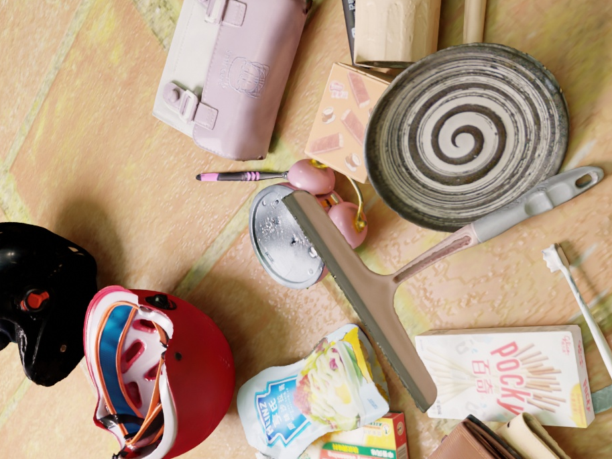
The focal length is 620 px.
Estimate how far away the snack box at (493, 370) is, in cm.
58.3
